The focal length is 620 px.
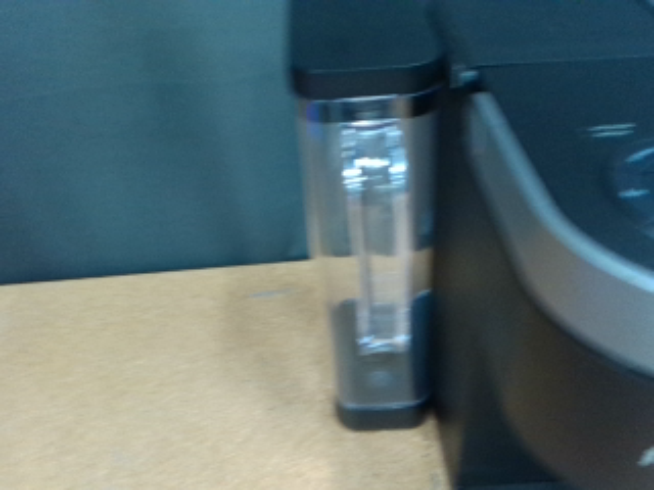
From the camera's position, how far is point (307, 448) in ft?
1.596

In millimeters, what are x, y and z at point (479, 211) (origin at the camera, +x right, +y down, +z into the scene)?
(64, -15, 281)

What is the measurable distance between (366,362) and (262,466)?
0.382 feet

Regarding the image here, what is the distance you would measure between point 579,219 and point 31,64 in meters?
0.485

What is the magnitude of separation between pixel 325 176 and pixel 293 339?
271mm

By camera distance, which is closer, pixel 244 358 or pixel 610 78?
pixel 610 78

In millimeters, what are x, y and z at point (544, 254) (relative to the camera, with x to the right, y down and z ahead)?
(68, 3, 207)

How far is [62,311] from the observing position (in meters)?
0.612

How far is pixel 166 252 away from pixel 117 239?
0.161 feet

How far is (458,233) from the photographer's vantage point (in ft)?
1.067

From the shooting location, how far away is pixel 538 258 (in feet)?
0.694

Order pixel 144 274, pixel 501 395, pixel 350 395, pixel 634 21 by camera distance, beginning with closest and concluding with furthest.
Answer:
pixel 501 395, pixel 634 21, pixel 350 395, pixel 144 274

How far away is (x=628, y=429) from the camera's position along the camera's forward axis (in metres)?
0.216

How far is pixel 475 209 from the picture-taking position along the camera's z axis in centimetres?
28.9

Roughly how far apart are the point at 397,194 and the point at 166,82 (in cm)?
32.3

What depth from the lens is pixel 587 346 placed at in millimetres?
204

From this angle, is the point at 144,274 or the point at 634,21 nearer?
the point at 634,21

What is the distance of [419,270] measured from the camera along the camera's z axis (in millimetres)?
393

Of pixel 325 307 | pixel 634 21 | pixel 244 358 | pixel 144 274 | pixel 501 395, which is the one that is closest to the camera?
pixel 501 395

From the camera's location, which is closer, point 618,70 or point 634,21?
point 618,70

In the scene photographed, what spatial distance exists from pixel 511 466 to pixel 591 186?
0.848 ft

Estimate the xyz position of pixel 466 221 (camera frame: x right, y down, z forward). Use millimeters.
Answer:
(63, -11, 305)

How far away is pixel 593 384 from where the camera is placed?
0.697 feet
